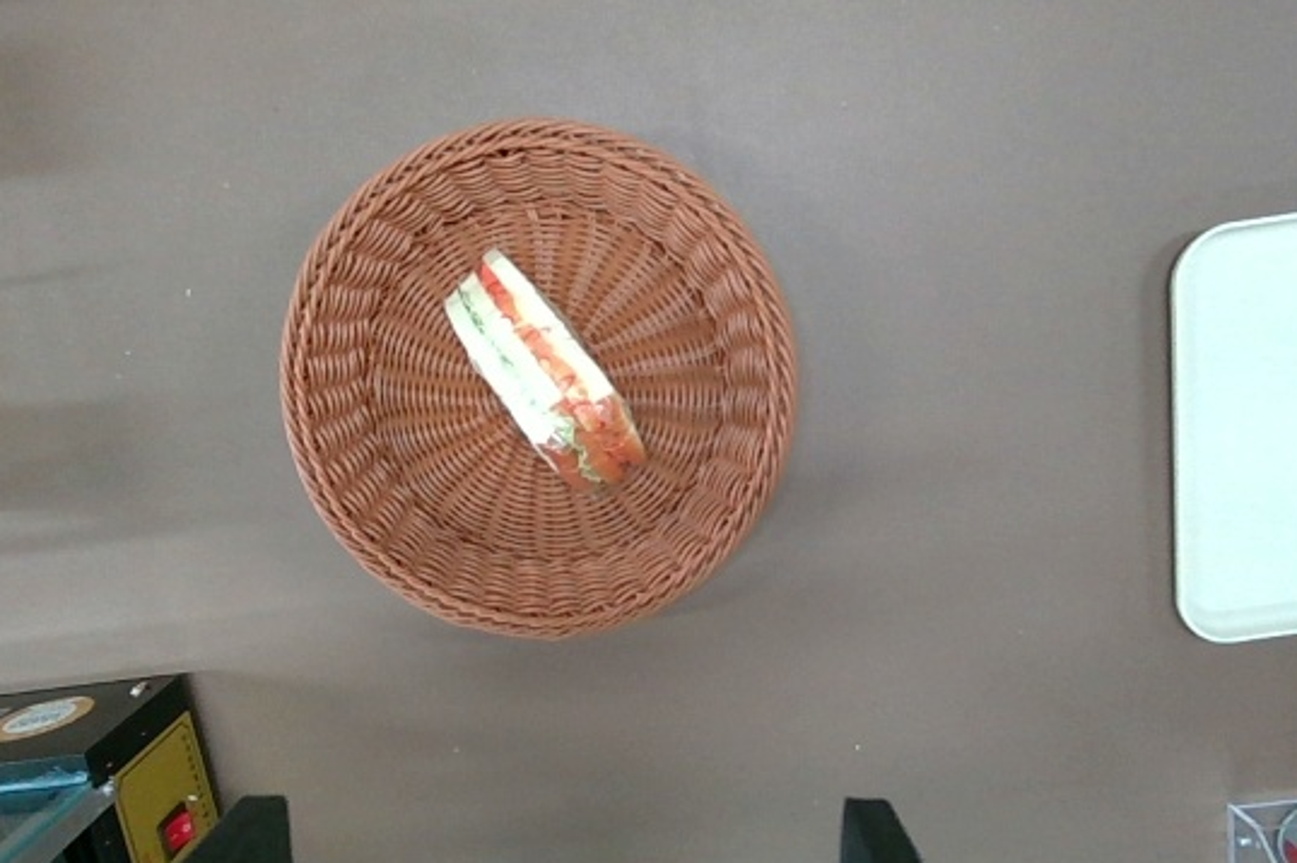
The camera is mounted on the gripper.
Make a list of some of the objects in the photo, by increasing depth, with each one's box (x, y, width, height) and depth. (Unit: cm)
wrapped sandwich: [446, 251, 200, 238], 46.4 cm
brown wicker basket: [282, 121, 514, 518], 58.3 cm

